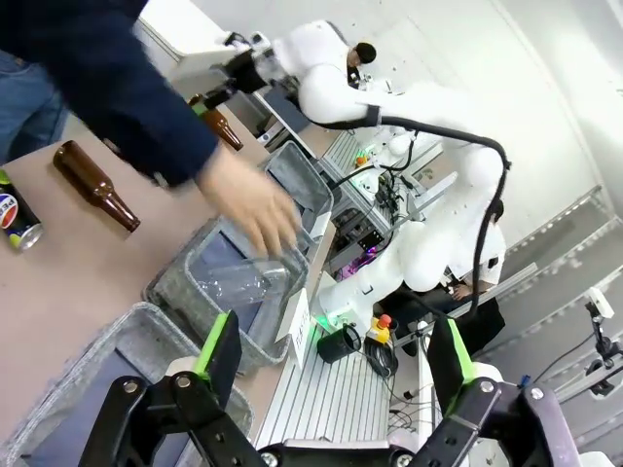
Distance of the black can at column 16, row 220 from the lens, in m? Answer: The depth is 0.342m.
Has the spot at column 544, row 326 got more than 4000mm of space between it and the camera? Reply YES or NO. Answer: NO
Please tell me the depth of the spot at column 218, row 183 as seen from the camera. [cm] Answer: 43.0cm, roughly.
